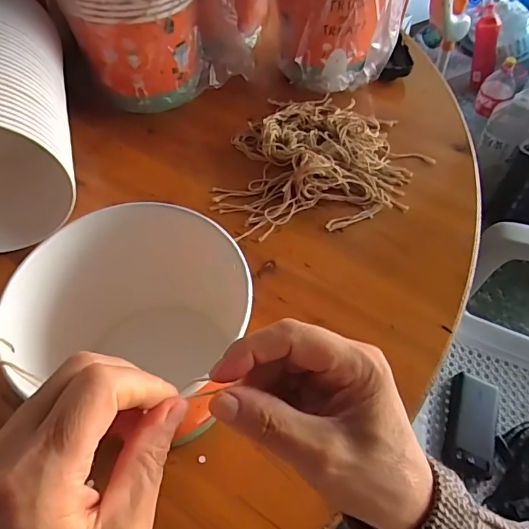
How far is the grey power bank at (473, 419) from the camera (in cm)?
74.1
